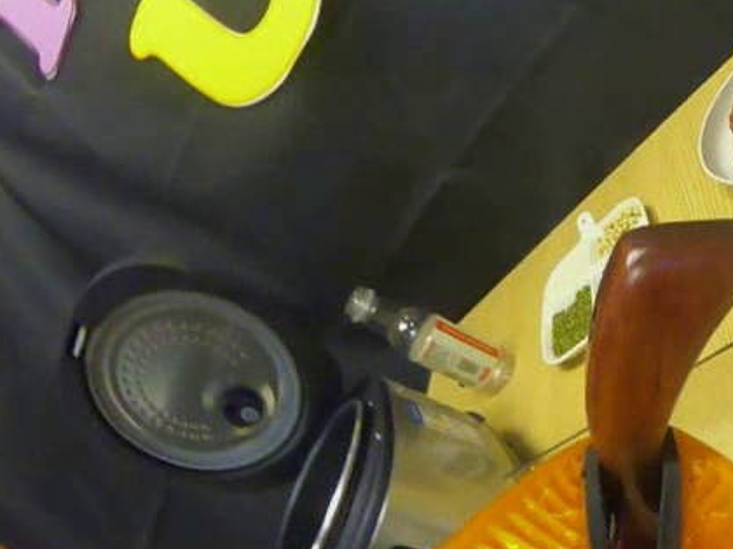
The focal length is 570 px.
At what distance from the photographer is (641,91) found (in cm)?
61.6

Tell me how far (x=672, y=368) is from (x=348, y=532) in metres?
0.28

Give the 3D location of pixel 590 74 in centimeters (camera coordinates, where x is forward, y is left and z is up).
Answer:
(62.7, -27.2, 29.2)

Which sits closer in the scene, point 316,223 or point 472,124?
point 472,124

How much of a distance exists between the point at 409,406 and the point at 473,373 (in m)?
0.23

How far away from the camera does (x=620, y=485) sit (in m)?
0.11

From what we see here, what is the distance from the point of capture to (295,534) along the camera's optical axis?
17.13 inches

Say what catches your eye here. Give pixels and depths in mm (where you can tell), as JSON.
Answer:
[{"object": "rice cooker", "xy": [379, 485], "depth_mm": 317}, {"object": "wooden spoon", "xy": [658, 332], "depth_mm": 88}, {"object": "small glass bottle", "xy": [431, 344]}]

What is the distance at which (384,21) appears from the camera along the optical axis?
26.93 inches

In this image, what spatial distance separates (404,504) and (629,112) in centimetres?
60.9

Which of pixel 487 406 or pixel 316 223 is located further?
pixel 316 223

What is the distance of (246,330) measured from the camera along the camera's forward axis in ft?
1.67

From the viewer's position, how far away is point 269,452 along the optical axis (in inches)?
20.31

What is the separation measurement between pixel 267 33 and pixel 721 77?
0.62 m

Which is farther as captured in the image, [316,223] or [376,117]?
[316,223]

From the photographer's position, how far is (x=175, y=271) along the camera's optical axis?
0.47m

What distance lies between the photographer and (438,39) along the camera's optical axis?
672 mm

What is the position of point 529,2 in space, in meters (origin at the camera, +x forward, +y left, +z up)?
(0.600, -0.176, 0.382)
